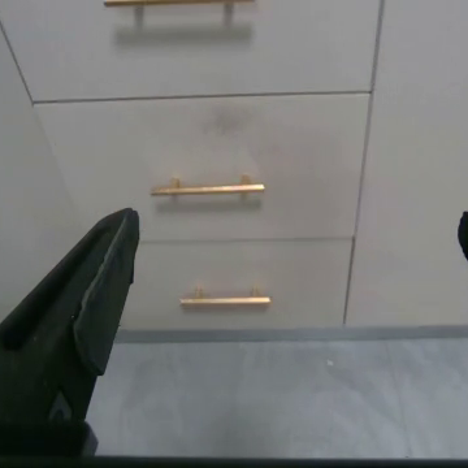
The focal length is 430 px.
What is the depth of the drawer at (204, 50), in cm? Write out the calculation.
Real size ≈ 39.6 cm
Opposite edges: (13, 50), (373, 50)
Apparent size = 373 - 13 = 360 px
Depth = focal length · real size / apparent size = 430 · 39.6 / 360 = 47.3 cm
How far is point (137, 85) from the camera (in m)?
0.489
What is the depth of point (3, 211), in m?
0.615
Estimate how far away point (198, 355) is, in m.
0.782
